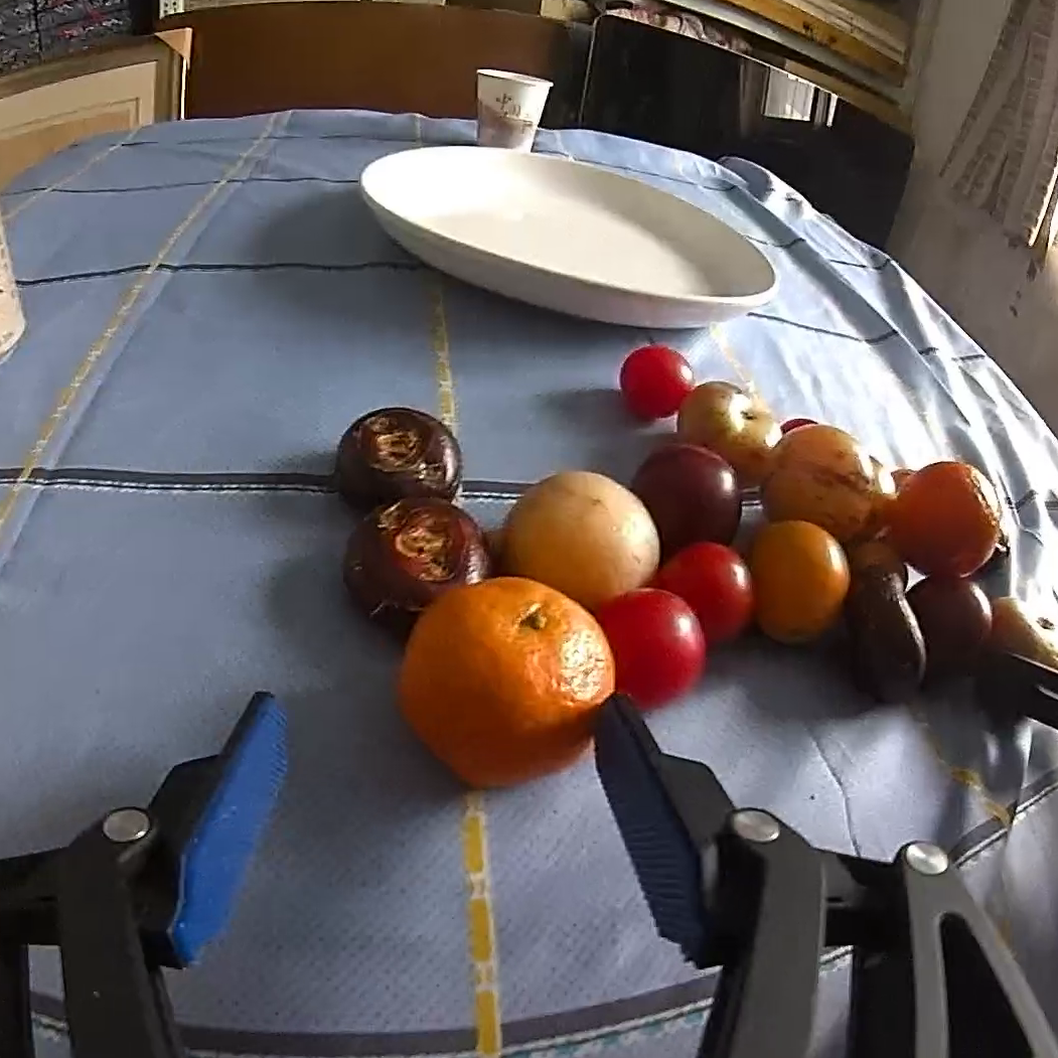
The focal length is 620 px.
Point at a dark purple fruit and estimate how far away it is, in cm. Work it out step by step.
Pixel: (395, 453)
Edge pixels: (337, 463), (459, 449)
Size in pixels = √((459 − 337)² + (463 − 449)²) = 123 px
True size ≈ 3.9 cm
Depth = focal length × true size / size in pixels = 620 × 3.9 / 123 = 19.7 cm
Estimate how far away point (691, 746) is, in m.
0.148
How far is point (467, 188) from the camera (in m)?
0.381
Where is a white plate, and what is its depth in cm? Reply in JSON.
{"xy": [568, 236], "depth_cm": 36.5}
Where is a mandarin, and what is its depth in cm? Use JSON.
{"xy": [506, 676], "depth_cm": 11.7}
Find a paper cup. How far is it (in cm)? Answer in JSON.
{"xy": [511, 99], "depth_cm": 46.3}
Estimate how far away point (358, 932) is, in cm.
11.0
